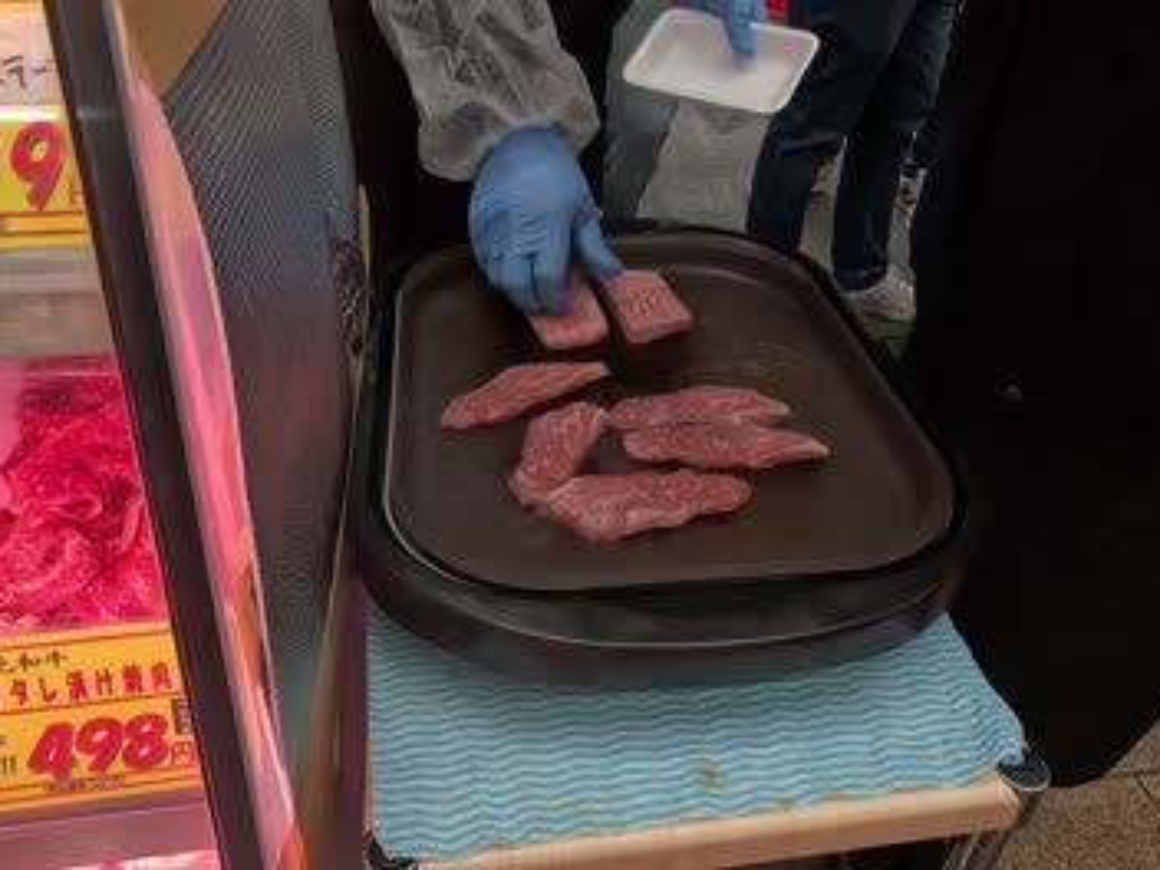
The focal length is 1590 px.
- How long is the blue folded cloth from one end to the other? Roughly is fine.
- Based on the photo, the length of the blue folded cloth is estimated at 428 millimetres.
- In the actual world, the blue folded cloth at (x=660, y=743) is how far from the black tray at (x=673, y=581)? Roughly is fine.
- The blue folded cloth at (x=660, y=743) and the black tray at (x=673, y=581) are 110 millimetres apart.
- Find the depth of the blue latex glove at (x=535, y=219). Roughly is fine.
- The distance between the camera and the blue latex glove at (x=535, y=219) comes out to 1356 millimetres.
